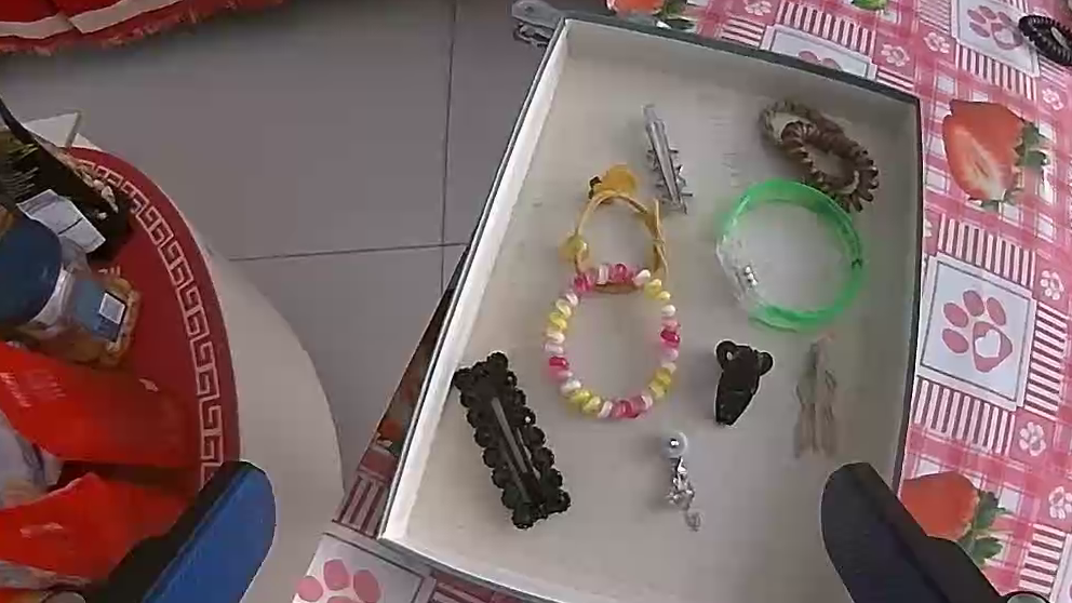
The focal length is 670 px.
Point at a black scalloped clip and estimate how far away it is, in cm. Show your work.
Location: (513, 446)
Edges: (477, 363), (544, 517)
Size in the image = sqrt((544 - 477)**2 + (517 - 363)**2) = 168 px
True size ~ 7.7 cm
Depth = focal length * true size / size in the image = 670 * 7.7 / 168 = 30.7 cm
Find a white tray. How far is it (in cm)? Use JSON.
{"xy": [753, 578], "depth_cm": 26.7}
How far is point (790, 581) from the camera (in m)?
0.26
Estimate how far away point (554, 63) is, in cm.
35.7
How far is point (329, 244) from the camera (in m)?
0.96
